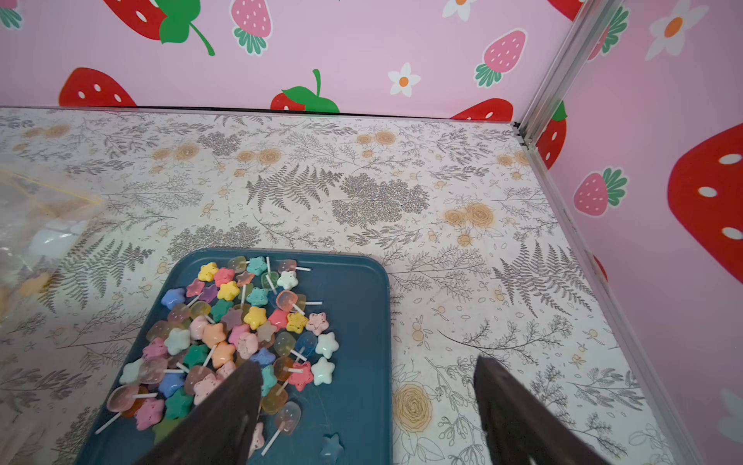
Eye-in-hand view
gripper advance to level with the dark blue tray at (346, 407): 9.3 cm
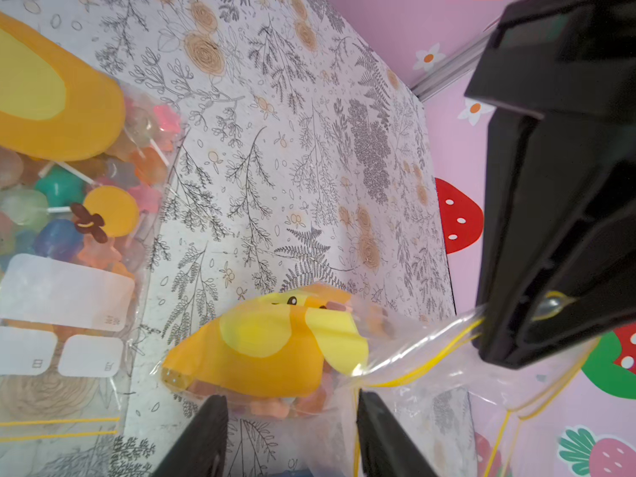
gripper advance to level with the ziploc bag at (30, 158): 8.5 cm
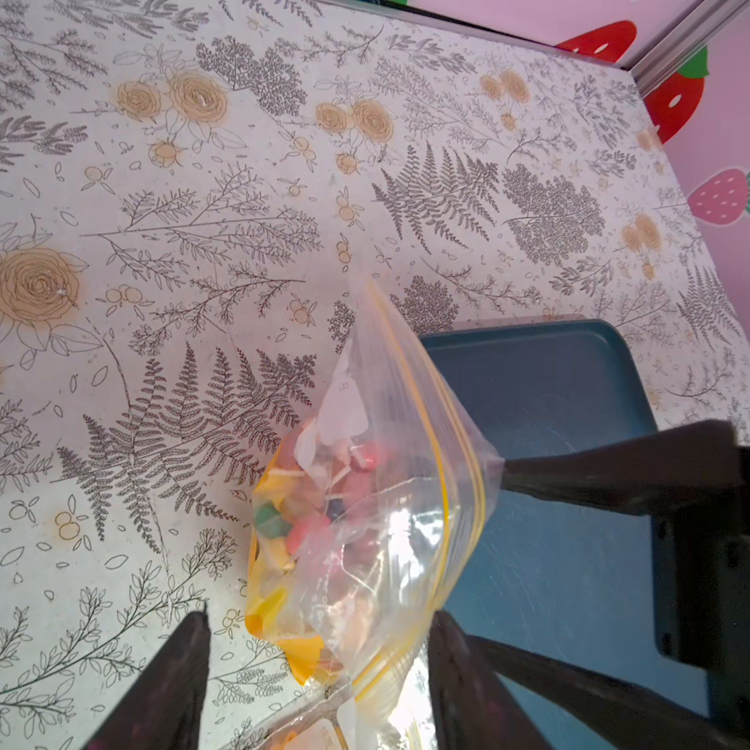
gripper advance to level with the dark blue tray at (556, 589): 14.3 cm
